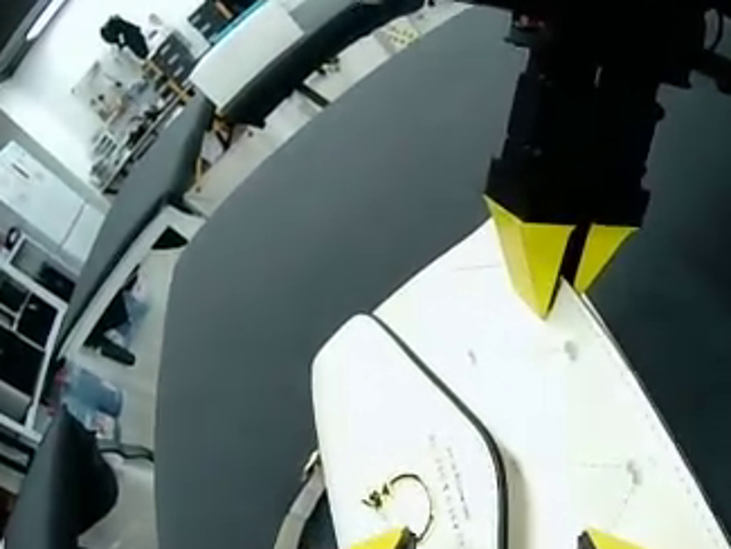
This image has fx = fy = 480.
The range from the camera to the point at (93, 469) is 0.88 m.
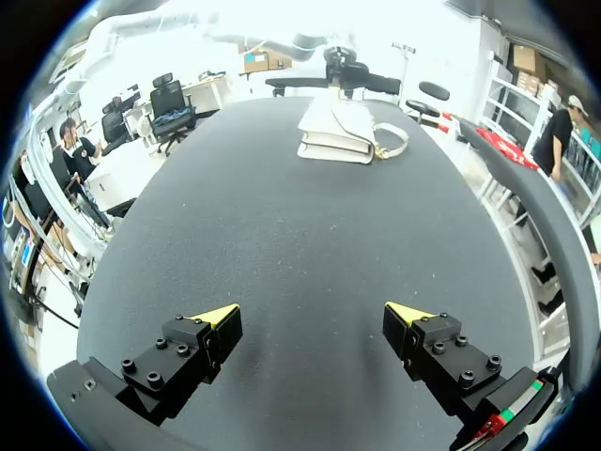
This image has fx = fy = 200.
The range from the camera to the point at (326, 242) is 0.22 m.
